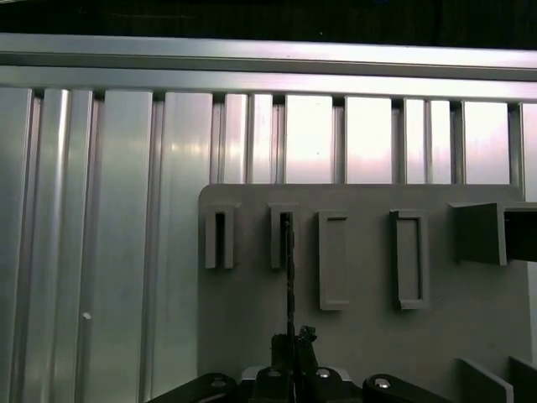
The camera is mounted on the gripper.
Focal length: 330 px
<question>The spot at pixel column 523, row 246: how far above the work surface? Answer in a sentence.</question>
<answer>Its height is 0.022 m.</answer>
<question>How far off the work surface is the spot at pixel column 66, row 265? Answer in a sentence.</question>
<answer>Its height is 0.000 m.</answer>
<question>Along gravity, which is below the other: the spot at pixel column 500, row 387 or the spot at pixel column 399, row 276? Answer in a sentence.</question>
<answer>It's the spot at pixel column 399, row 276.</answer>
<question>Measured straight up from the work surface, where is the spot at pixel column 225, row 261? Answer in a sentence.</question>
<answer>Its height is 0.029 m.</answer>
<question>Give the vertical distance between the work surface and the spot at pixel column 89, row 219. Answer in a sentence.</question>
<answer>Its height is 0.000 m.</answer>
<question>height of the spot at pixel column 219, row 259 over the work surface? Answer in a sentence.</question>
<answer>It's 0.022 m up.</answer>
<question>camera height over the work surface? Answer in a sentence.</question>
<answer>It's 0.212 m up.</answer>
